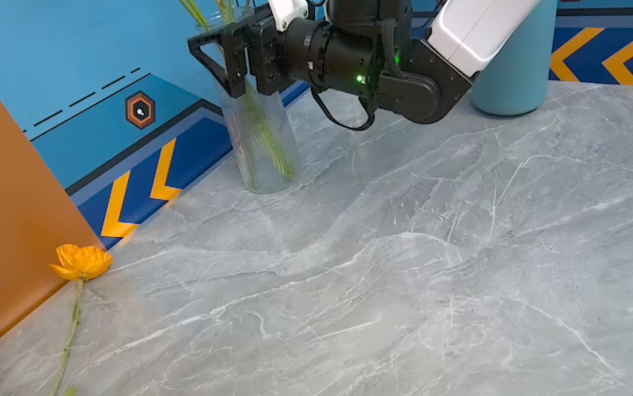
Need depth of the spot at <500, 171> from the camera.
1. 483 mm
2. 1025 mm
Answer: 1
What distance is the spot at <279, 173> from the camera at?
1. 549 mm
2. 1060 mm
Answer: 1
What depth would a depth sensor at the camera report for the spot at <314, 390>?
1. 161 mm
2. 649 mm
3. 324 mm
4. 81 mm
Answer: 3
